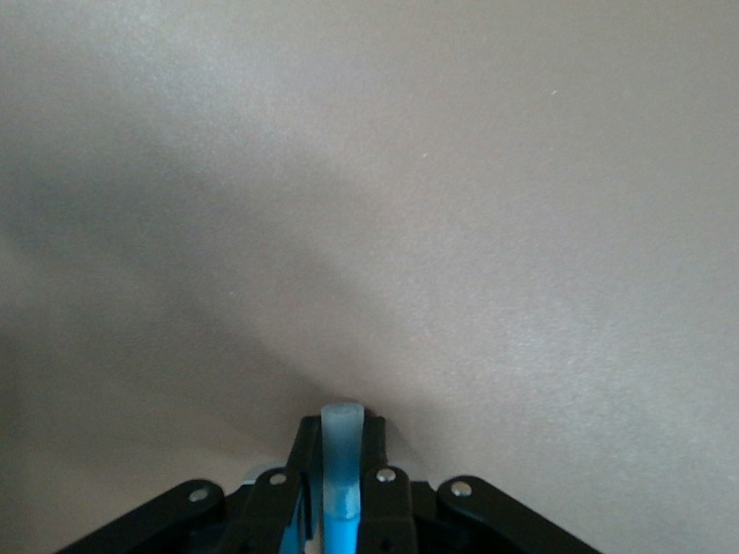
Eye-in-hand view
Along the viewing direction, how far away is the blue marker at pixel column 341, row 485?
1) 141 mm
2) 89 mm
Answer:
1) 141 mm
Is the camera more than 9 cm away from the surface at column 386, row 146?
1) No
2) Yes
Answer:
2) Yes
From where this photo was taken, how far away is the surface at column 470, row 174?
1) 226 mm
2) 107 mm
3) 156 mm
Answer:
3) 156 mm
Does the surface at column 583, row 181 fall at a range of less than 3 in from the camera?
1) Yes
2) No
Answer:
2) No
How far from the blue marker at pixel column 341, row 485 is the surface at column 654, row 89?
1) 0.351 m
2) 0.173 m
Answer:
2) 0.173 m
